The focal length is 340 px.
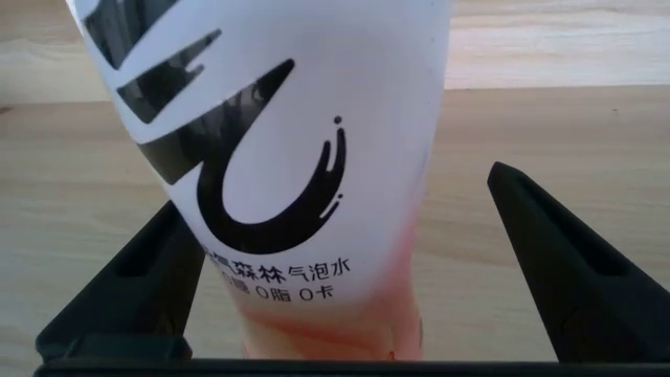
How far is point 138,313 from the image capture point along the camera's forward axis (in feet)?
0.221

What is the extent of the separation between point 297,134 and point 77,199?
1.113ft

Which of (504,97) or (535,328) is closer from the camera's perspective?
(535,328)

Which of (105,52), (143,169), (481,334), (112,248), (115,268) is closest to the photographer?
(105,52)

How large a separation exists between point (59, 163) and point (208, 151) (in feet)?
1.393

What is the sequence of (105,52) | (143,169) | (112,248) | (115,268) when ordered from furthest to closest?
(143,169) > (112,248) > (115,268) > (105,52)

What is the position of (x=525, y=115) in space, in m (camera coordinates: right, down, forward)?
(0.195, -0.078, 0.350)

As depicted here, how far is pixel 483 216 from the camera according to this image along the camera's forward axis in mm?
234

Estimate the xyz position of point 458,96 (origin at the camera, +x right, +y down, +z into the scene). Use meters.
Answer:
(0.145, -0.113, 0.405)

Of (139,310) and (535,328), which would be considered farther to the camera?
(535,328)

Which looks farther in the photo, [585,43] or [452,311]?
[585,43]

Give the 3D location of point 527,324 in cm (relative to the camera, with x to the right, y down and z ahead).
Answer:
(9.4, 6.5, 16.7)

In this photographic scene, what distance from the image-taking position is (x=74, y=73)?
53.0 centimetres

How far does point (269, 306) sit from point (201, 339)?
0.123 m

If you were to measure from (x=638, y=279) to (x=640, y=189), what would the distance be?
0.747 feet

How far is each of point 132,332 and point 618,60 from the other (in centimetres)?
49.1

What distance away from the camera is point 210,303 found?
19.6cm

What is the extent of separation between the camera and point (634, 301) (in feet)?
0.226

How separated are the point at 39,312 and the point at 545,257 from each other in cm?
26.5

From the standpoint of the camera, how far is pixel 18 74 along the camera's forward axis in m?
0.557

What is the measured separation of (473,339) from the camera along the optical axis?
0.537 ft

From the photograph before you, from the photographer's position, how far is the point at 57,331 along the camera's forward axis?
63mm

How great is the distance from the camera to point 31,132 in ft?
1.528
